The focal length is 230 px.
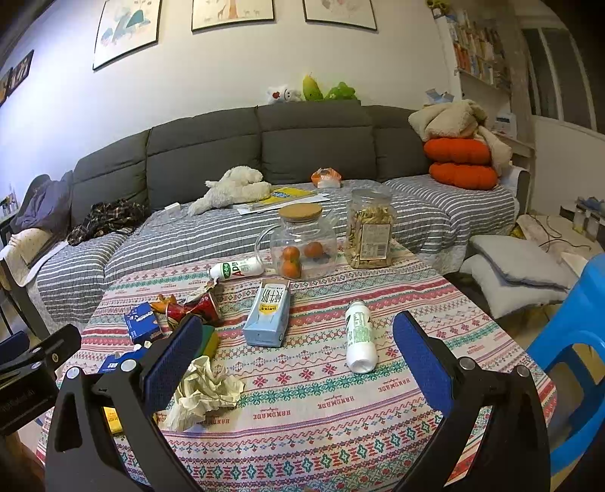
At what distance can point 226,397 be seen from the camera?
0.734 ft

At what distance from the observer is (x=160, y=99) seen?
952 millimetres

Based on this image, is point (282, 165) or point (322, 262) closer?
point (322, 262)

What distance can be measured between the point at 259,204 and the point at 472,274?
74.4 centimetres

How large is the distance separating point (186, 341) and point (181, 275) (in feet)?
1.50

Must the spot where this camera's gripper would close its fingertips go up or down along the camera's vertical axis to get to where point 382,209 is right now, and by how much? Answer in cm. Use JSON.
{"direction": "up", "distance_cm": 11.4}

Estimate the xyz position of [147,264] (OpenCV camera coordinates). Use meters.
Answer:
(-0.406, 0.038, 0.533)

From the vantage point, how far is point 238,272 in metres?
0.45

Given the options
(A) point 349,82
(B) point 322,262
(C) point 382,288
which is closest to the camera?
(C) point 382,288

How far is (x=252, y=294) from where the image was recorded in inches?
16.38

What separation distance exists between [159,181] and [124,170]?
9.07 inches

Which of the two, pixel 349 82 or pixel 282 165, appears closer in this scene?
pixel 282 165

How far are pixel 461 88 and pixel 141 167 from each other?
7.250 feet

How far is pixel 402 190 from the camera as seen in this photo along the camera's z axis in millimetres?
944

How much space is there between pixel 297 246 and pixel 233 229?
0.23m

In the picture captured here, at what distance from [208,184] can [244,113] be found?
1.817 ft

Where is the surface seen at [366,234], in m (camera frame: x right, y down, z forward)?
(0.132, -0.030, 0.436)

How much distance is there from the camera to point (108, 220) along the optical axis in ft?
2.38

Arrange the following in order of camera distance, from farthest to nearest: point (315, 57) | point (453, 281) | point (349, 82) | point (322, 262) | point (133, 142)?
1. point (349, 82)
2. point (315, 57)
3. point (133, 142)
4. point (453, 281)
5. point (322, 262)

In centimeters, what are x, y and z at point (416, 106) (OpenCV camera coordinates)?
(82.5, -100.6, 124.7)

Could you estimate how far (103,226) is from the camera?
2.282 feet

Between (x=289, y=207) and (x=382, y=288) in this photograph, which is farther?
(x=289, y=207)

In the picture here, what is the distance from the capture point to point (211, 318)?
33.6 cm

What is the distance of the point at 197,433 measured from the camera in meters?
0.18

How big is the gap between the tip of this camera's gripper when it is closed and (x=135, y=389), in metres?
0.10

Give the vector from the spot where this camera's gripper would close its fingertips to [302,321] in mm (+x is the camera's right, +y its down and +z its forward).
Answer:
(5, 73, 217)

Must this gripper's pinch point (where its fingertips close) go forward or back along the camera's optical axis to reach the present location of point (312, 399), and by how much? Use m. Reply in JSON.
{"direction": "forward", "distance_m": 0.096}
